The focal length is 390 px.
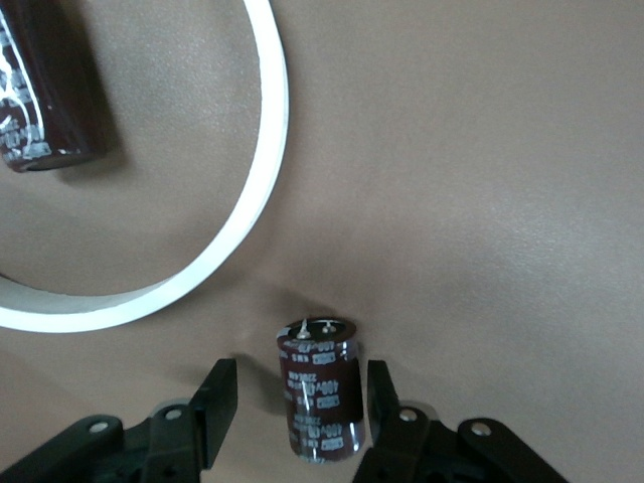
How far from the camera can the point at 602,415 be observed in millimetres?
170

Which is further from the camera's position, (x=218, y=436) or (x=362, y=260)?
(x=362, y=260)

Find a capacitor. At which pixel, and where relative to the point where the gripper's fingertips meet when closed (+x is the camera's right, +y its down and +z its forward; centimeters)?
(321, 399), offset (0.9, -0.8, -2.7)

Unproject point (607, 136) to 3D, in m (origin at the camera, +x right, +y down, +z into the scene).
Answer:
(0.109, -0.042, 0.149)

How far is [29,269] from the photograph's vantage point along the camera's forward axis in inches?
6.00

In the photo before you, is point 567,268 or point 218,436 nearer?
point 218,436

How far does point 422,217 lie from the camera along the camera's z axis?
153 mm

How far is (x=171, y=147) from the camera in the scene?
14.6 centimetres

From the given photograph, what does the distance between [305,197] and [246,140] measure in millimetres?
31

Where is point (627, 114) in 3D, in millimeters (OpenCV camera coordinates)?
(116, -50, 148)

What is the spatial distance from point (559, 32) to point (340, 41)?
81 millimetres

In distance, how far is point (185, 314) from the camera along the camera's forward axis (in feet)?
0.514

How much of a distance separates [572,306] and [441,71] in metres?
0.109

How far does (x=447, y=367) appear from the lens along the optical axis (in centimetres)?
16.4

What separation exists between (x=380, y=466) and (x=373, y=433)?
0.051 meters

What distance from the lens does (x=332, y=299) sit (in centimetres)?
15.7

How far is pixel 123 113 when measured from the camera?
0.471 feet
